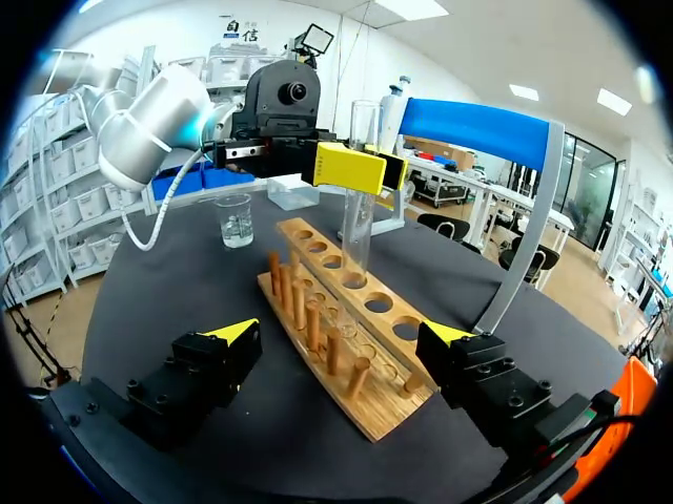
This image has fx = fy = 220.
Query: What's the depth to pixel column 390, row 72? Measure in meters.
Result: Approximately 2.445 m
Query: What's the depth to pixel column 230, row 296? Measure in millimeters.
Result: Approximately 261 mm
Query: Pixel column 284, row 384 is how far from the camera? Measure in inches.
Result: Approximately 6.7 in
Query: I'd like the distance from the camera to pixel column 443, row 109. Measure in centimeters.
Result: Approximately 24.5 cm
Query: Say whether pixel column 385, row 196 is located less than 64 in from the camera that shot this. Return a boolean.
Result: False
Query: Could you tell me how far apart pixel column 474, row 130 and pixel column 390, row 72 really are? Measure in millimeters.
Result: Approximately 3290 mm
